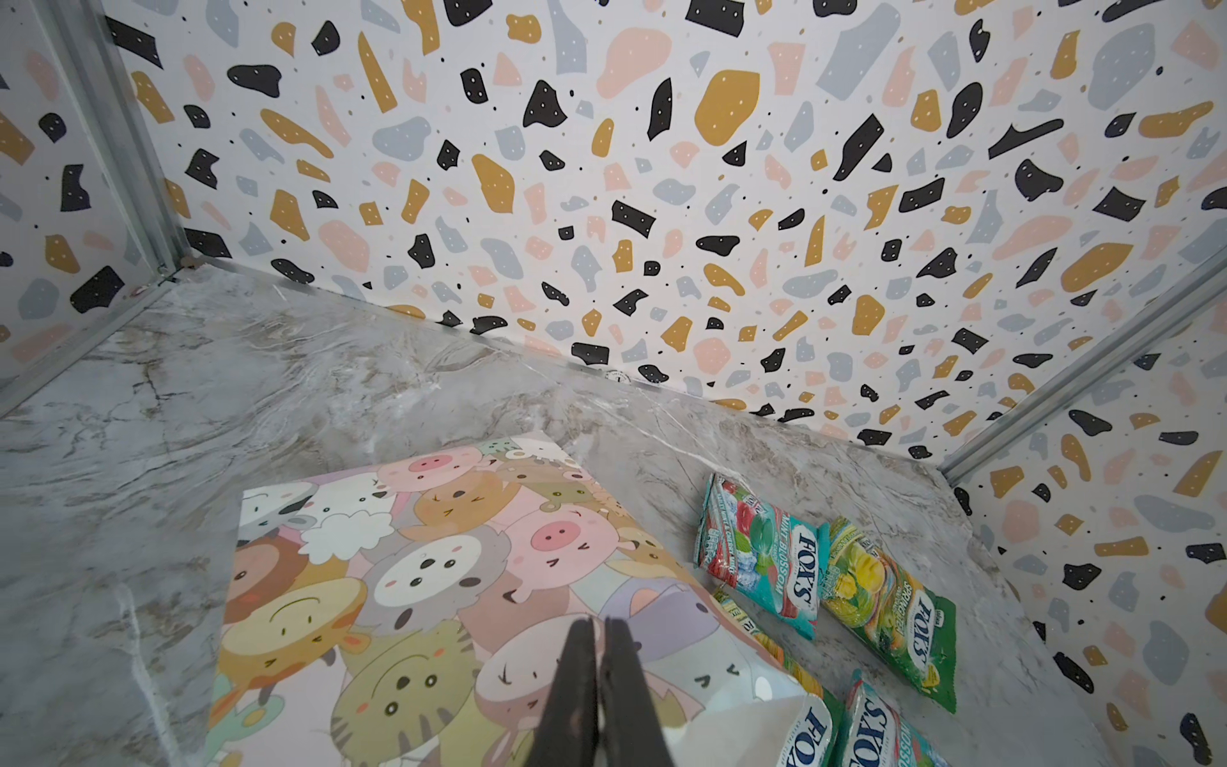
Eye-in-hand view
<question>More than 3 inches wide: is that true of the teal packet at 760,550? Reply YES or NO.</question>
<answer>YES</answer>
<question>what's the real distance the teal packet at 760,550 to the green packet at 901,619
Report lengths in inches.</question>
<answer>6.8 inches</answer>
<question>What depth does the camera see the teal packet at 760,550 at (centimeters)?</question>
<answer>45.4 centimeters</answer>
